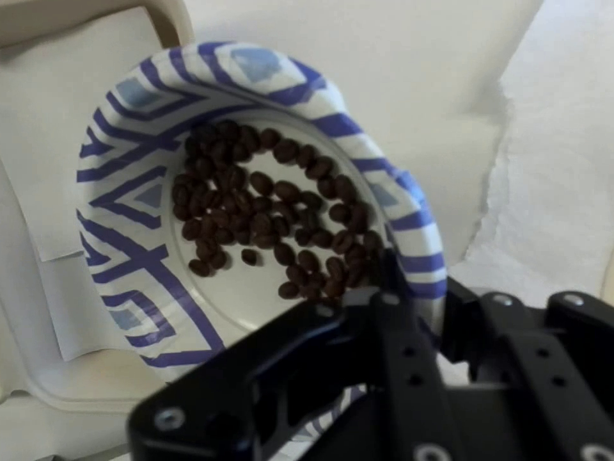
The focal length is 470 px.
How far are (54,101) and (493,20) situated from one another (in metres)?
0.242

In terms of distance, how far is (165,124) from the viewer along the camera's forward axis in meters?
0.175

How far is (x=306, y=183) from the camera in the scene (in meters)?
0.182

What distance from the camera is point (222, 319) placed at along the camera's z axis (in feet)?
0.723

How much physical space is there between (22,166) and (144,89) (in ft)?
0.561

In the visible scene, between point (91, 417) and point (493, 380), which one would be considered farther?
point (91, 417)

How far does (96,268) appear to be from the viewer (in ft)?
0.644

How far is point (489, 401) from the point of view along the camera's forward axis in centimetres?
9.1

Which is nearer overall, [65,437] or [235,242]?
[235,242]

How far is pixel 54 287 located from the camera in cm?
30.3

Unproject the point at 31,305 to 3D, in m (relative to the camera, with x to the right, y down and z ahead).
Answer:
(-0.171, 0.047, 0.294)

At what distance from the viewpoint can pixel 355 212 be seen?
0.567 ft

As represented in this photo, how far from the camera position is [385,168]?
12.5 cm

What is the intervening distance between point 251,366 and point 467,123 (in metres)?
0.205

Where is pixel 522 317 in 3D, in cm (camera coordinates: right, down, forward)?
(5.4, 2.2, 11.7)

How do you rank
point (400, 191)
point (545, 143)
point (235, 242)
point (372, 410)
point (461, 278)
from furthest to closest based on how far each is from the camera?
1. point (461, 278)
2. point (545, 143)
3. point (235, 242)
4. point (400, 191)
5. point (372, 410)

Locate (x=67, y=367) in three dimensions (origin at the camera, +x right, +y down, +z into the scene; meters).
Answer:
(-0.158, 0.090, 0.312)

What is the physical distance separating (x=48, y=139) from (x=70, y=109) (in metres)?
0.023

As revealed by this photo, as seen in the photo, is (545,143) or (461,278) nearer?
(545,143)

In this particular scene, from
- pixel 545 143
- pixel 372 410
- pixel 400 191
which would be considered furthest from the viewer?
pixel 545 143

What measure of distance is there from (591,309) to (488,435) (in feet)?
0.182

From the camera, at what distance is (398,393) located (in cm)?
8.4
